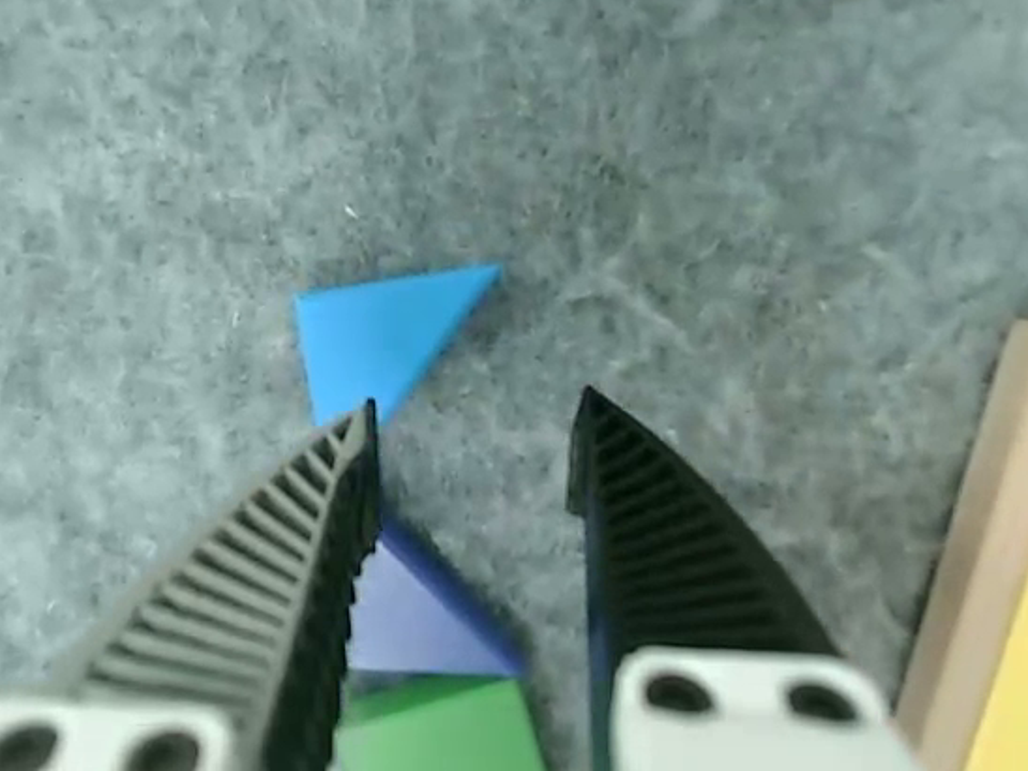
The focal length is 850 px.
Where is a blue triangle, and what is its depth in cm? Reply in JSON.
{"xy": [370, 338], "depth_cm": 13.5}
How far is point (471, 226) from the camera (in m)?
0.143
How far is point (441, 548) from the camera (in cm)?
15.3
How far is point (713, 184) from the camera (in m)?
0.143
